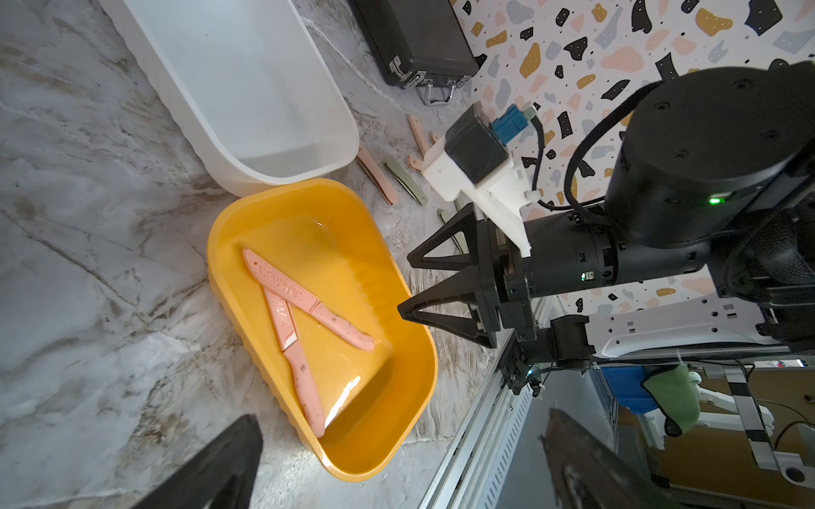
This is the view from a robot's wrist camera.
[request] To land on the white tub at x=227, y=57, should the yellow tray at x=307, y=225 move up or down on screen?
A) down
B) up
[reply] B
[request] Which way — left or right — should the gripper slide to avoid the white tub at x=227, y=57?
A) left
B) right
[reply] B
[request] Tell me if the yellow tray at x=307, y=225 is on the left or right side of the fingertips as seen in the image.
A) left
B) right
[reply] A
